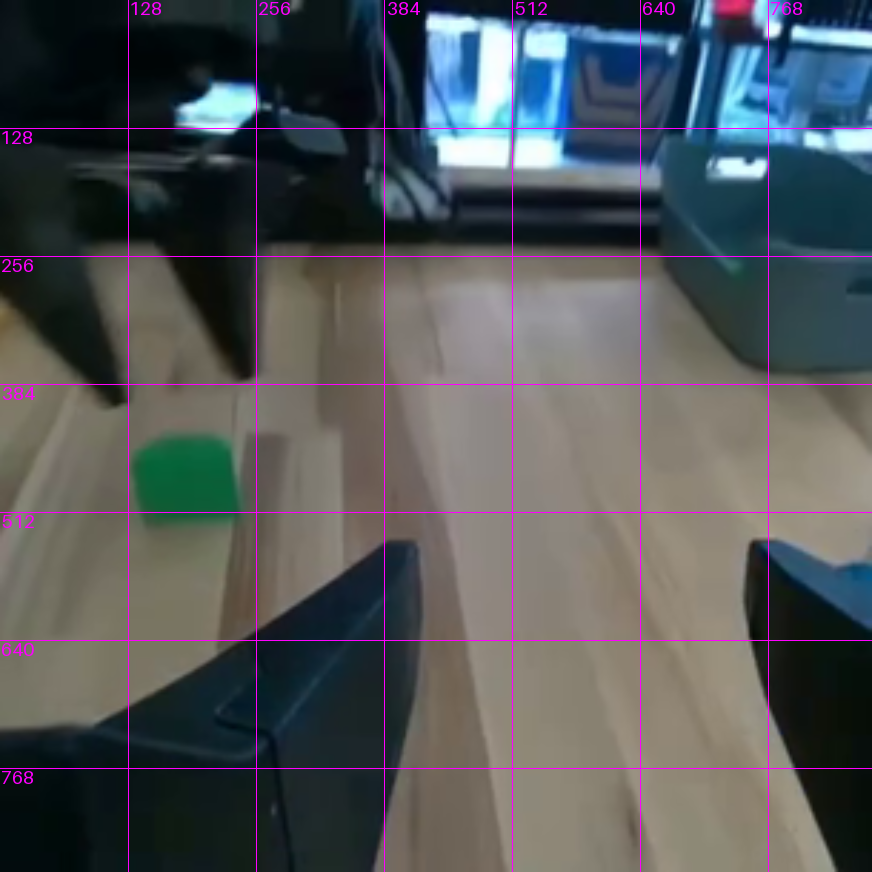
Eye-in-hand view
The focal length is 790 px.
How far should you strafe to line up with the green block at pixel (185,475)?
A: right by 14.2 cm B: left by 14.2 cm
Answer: B
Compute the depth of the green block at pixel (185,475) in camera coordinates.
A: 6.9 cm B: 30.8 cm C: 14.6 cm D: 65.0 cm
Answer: B
